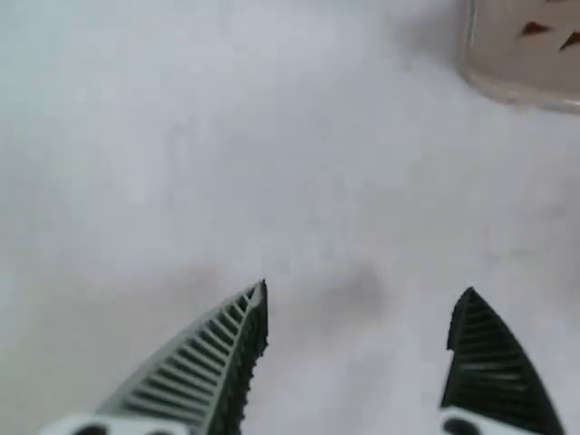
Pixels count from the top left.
Measured from the camera, point (74, 144) is 16.1 cm away.
Of the two, point (55, 193) and point (56, 412), the farther is point (55, 193).
In camera coordinates, point (270, 270) has a depth of 14.8 cm.
Looking through the camera, point (170, 182) is about 15.7 cm away.
The estimated depth of point (537, 128) from the camera is 16.3 cm.
